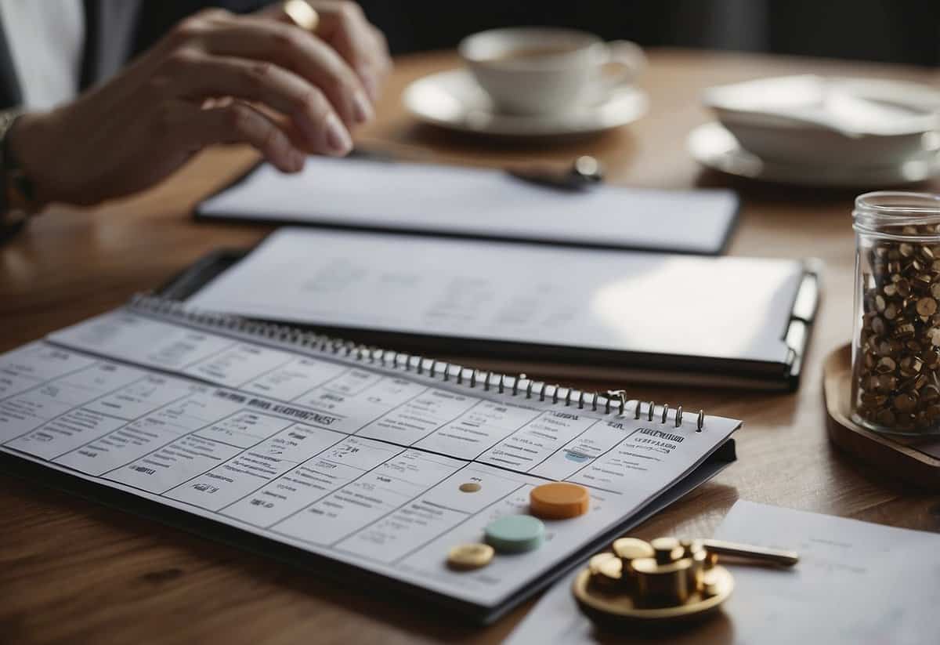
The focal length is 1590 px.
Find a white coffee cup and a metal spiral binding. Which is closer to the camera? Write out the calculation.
White coffee cup: at (548, 67), depth ~ 102.7 cm
Metal spiral binding: at (417, 360), depth ~ 65.1 cm
Compare the depths: 65.1 < 102.7
Closer to the camera: metal spiral binding
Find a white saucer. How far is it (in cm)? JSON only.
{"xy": [483, 117], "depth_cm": 106.7}
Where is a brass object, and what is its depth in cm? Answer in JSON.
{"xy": [662, 579], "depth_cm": 50.3}
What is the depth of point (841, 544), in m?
0.541
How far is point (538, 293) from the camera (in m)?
0.734
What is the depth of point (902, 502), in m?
0.569
